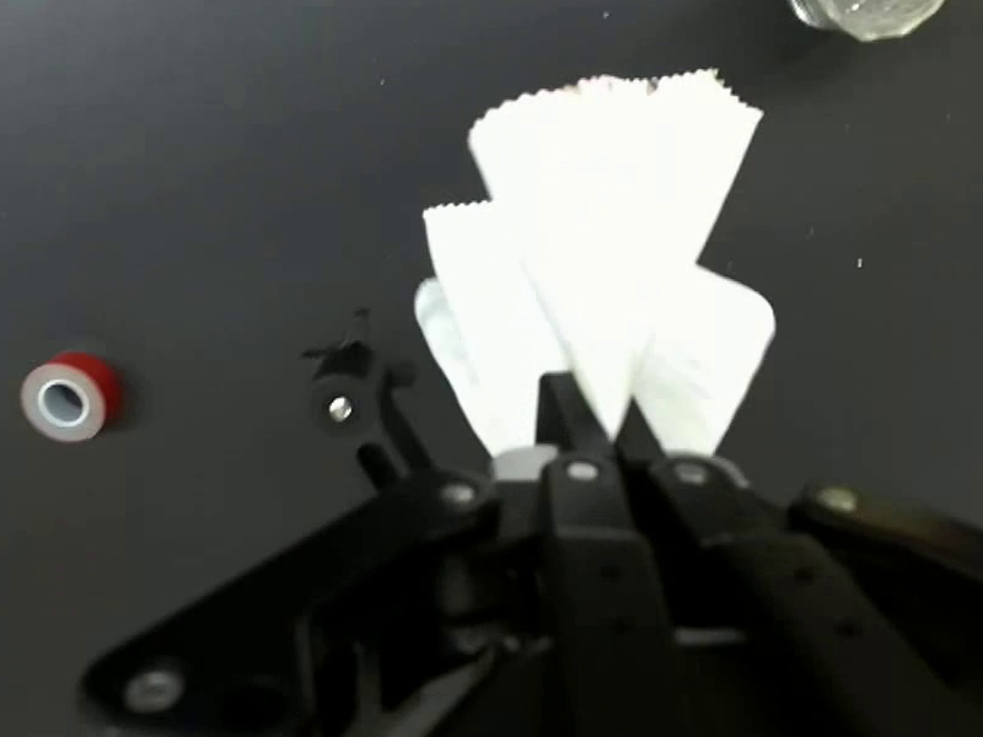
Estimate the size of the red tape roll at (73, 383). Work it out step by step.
Actual span: about 6.0 cm
Opposite edges: (32, 424), (113, 370)
Span in pixels = sqrt((113 - 32)^2 + (424 - 370)^2) = 97 px
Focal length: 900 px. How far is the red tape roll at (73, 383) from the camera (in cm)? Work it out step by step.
Depth = focal length * actual span / span in pixels = 900 * 6.0 / 97 = 55.7 cm
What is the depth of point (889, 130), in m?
0.470
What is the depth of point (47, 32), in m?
0.495
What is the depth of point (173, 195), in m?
0.519
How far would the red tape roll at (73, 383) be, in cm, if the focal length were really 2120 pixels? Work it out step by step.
Depth = focal length * actual span / span in pixels = 2120 * 6.0 / 97 = 131.1 cm
